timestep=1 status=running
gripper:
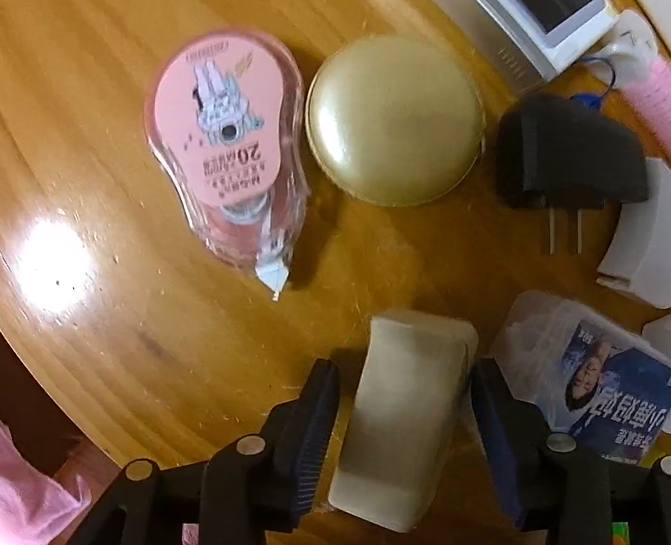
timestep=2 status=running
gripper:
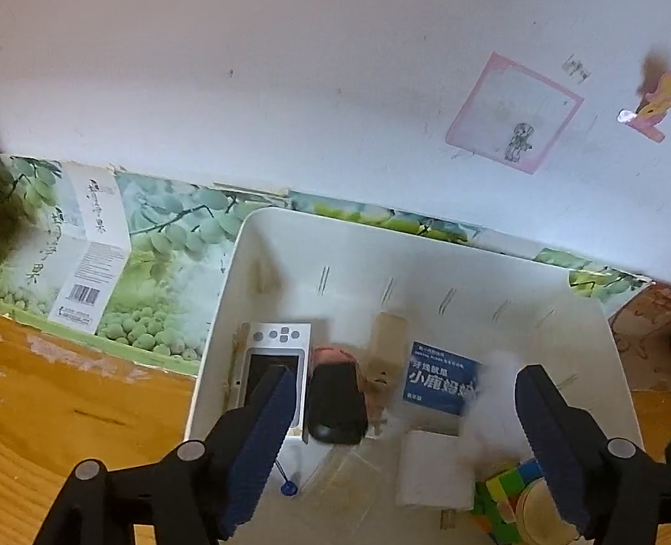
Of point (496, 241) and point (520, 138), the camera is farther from point (496, 241).
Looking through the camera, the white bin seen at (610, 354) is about 26.3 centimetres away.
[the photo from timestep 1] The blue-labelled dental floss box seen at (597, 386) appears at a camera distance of 10.6 centimetres.
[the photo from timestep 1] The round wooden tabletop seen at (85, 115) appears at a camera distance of 9.8 centimetres.
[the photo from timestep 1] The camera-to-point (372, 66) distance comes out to 8.9 centimetres.
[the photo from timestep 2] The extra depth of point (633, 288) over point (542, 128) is 10.4 centimetres.
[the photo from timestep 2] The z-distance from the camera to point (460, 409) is 26.7 centimetres.
